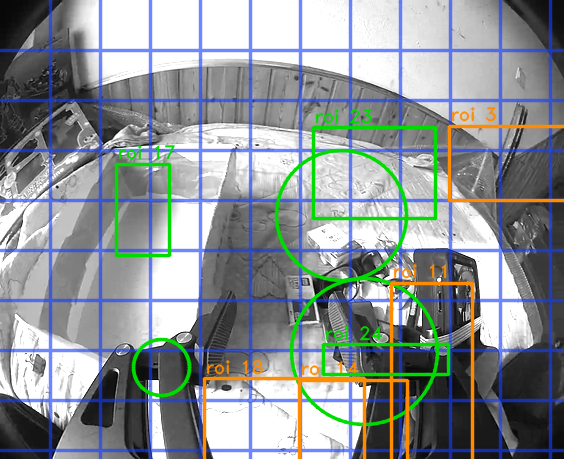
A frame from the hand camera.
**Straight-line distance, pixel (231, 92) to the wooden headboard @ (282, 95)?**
152 millimeters.

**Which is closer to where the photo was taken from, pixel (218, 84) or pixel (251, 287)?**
Pixel (251, 287).

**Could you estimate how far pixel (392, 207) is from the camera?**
466 millimeters.

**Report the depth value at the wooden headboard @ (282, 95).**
540 millimeters.

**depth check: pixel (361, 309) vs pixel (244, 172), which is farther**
Pixel (244, 172).

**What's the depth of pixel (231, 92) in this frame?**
519 millimeters.

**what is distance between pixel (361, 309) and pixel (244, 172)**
367 millimeters.

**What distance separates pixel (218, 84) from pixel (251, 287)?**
571 millimeters.

